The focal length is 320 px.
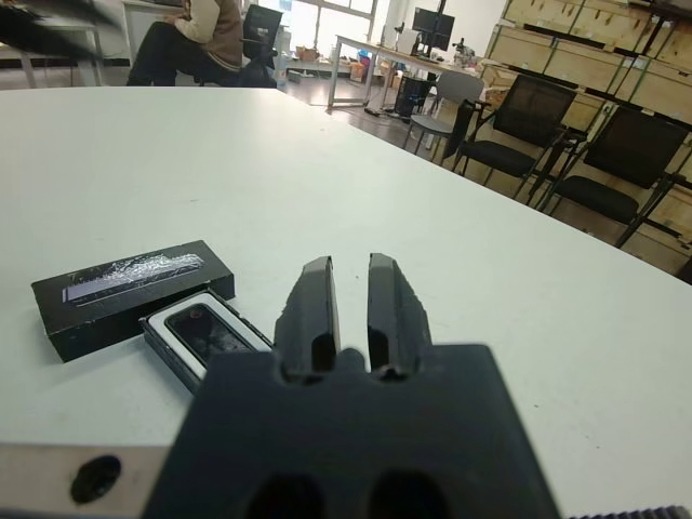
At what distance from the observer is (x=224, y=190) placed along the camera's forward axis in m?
0.41

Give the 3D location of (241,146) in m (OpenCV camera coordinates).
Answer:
(-0.191, -0.217, 0.531)

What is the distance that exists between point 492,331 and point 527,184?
3042mm

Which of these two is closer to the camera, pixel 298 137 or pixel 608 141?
pixel 298 137

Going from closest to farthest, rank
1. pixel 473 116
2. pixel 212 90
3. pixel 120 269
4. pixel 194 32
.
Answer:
pixel 120 269, pixel 212 90, pixel 194 32, pixel 473 116

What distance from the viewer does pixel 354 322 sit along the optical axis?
276 mm

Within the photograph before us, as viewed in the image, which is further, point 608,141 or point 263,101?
point 608,141

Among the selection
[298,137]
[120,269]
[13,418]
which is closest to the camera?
[13,418]

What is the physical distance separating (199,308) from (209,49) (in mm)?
3043

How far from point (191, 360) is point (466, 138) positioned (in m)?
3.34

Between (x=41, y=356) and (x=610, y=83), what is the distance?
3982 millimetres

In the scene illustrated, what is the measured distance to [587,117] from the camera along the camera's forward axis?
2954mm

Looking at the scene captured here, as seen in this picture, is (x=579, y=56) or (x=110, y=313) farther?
(x=579, y=56)

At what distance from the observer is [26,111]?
473mm

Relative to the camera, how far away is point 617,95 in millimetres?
2611

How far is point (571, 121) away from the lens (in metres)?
3.05

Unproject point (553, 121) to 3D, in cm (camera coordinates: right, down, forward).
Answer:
(167.3, -133.1, 272.8)

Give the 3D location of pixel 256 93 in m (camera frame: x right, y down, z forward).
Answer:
(-0.260, -0.475, 0.828)

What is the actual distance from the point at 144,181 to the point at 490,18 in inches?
184.23

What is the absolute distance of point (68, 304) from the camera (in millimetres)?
204

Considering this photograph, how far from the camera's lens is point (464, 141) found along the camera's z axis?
2774 mm

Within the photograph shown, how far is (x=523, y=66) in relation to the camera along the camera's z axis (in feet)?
10.98

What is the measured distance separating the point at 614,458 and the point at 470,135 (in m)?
3.12
